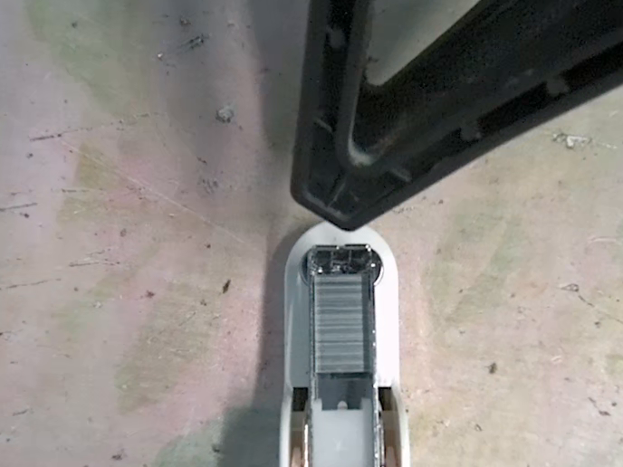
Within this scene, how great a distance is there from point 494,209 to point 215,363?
81 mm

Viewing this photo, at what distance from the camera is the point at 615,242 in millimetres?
159

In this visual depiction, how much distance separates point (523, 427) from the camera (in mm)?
147

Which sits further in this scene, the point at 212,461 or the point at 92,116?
the point at 92,116

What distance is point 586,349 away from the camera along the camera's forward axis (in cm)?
15.2

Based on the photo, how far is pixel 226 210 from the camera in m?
0.16

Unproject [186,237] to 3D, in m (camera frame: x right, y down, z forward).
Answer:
(-0.031, 0.002, 0.157)

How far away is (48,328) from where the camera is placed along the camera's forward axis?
151mm

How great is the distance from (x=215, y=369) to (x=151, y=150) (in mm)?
54

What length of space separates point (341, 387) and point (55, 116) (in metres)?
0.10

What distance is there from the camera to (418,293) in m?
0.15

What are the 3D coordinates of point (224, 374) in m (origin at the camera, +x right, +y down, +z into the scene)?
(-0.021, 0.033, 0.149)

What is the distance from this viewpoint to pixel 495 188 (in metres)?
0.16

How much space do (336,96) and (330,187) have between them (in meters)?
0.02

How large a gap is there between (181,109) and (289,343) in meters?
0.06

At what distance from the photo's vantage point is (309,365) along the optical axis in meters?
0.13

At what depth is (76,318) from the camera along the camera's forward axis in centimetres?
15.1

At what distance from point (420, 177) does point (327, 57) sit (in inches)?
0.99

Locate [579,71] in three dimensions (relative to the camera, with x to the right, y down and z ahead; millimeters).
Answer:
(39, -21, 91)
